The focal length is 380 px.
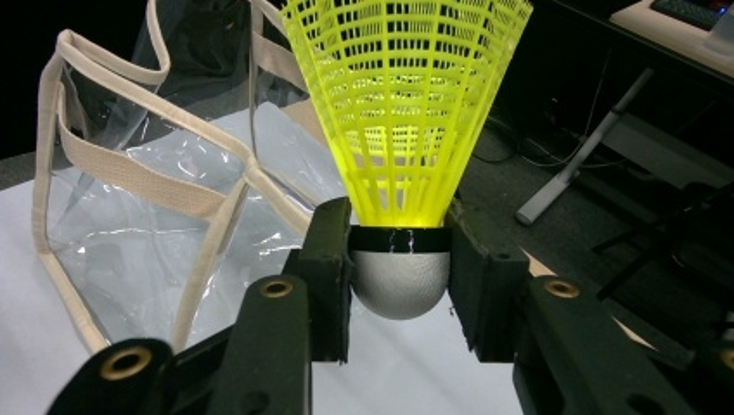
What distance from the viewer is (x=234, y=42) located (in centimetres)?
36.5

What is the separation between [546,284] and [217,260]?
191 mm

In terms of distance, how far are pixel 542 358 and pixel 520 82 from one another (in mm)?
1809

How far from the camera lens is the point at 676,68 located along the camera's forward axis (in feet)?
2.484

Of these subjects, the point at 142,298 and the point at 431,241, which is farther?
the point at 142,298

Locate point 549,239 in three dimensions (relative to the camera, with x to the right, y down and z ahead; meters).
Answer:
(0.677, 0.121, 1.387)

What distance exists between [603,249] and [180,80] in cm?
144.4

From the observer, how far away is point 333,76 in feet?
0.272

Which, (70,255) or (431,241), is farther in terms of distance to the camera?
(70,255)

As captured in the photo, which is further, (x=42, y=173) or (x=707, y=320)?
(x=707, y=320)

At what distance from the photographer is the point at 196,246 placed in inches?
14.68

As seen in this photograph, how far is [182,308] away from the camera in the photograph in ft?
0.728

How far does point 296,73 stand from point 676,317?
1536 mm

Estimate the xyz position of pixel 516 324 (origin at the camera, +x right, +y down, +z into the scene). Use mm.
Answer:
(30, 24, 75)

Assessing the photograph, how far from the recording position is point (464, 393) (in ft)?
1.080

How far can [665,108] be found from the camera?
1.330 meters

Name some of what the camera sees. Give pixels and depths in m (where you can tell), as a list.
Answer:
- white rounded cork (399,280): 0.091 m
- clear bag (156,215)
- yellow plastic shuttlecock (402,111)

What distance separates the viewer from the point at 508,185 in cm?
154.3
